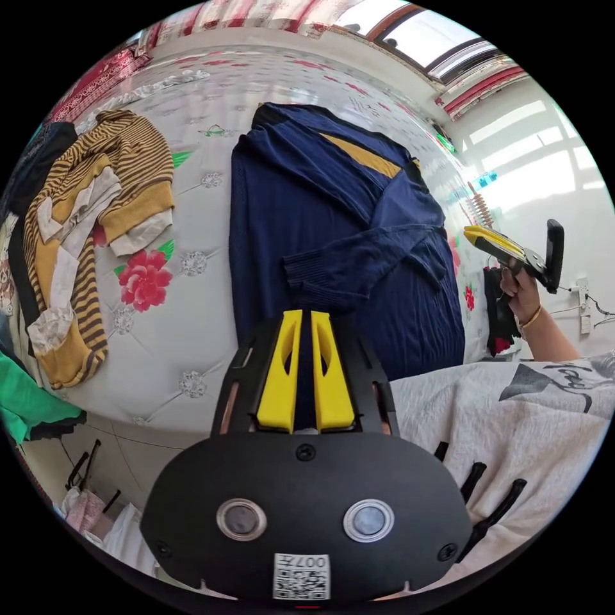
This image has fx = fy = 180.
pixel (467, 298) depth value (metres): 0.386
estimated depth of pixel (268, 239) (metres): 0.199
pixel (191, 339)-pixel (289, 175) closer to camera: pixel (191, 339)
